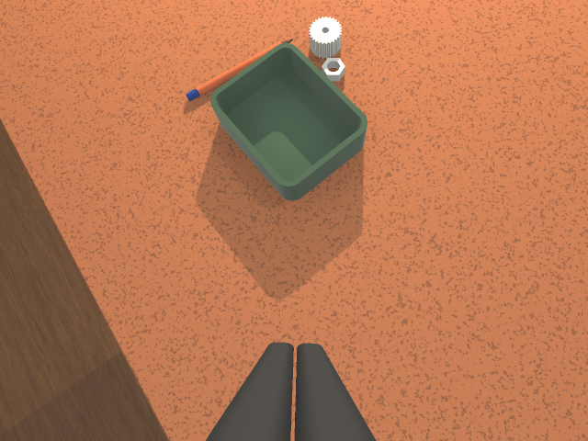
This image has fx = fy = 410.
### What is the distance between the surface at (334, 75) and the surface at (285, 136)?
7.6 centimetres

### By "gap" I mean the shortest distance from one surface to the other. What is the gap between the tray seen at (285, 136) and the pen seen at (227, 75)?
1.8 centimetres

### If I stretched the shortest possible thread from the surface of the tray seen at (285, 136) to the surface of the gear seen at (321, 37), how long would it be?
2.4 centimetres

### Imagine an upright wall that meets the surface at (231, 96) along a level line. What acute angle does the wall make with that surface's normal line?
90°

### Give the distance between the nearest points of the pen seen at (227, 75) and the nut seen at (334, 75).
4.4 centimetres

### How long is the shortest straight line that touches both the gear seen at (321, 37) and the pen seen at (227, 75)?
1.7 centimetres

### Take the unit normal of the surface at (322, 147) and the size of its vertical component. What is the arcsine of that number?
90°

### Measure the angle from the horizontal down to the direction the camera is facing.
73°

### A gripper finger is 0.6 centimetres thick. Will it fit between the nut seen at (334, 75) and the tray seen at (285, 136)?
Yep

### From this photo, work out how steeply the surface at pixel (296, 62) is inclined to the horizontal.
90°

